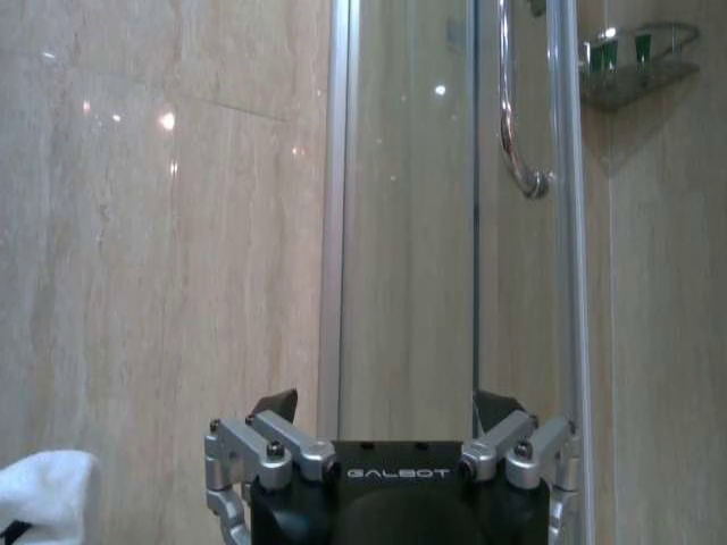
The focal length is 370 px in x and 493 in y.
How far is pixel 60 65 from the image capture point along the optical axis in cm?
56.5

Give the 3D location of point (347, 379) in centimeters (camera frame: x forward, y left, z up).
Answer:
(66.8, 3.5, -14.1)

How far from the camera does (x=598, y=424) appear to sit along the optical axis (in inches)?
40.28

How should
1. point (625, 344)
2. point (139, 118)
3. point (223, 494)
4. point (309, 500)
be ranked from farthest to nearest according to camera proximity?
point (625, 344) → point (139, 118) → point (223, 494) → point (309, 500)

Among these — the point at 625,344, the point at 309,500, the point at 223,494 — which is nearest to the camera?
the point at 309,500

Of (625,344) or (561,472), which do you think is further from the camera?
(625,344)

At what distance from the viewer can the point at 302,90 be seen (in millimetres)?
720

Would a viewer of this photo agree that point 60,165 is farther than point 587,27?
No

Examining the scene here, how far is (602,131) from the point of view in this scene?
1109 mm

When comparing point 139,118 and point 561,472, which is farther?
point 139,118

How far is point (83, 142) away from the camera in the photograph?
56.9cm

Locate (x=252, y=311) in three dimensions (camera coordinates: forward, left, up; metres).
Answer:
(0.657, 0.202, -0.047)

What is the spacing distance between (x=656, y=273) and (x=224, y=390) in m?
1.093

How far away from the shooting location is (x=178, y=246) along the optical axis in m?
0.615

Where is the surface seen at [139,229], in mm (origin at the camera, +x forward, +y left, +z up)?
(592, 366, 56)

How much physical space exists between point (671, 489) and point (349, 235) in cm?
95.9

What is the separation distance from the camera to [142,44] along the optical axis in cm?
61.1

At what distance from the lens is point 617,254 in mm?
1083

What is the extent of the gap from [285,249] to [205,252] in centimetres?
13.9

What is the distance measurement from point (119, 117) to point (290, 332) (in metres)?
0.382

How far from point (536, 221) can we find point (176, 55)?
2.020ft

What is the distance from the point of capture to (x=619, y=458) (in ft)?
3.444

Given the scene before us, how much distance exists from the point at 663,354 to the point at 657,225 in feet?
0.849
